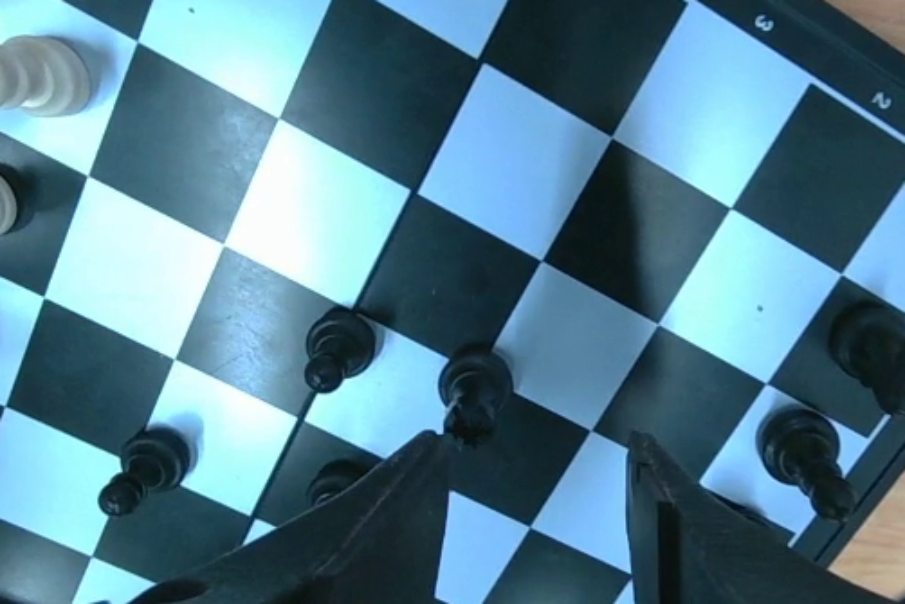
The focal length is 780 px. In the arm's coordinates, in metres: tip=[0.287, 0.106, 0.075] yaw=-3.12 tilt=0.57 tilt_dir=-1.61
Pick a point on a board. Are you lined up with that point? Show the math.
Board: pixel (527, 134)
Where the gripper would land: (535, 378)
Gap right in the image ≈ -0.001 m
Gap up in the image ≈ 0.057 m
Image right, in the arm's axes = (cos(yaw), sin(yaw)) = (cos(-3.12), sin(-3.12)) = (-1.000, -0.022)
Image up, in the arm's axes = (-sin(yaw), cos(yaw)) = (0.022, -1.000)
Move = gap right × image right + gap up × image up = -0.001 × (-1.000, -0.022) + 0.057 × (0.022, -1.000) = (0.002, -0.057) m
New position = tip + move = (0.287, 0.106) + (0.002, -0.057) = (0.289, 0.049) m
Distance to move = √(0.002² + (-0.057)²) = 0.057 m
Lined up (within 0.02 m)? 0.057 ≥ 0.02, so no
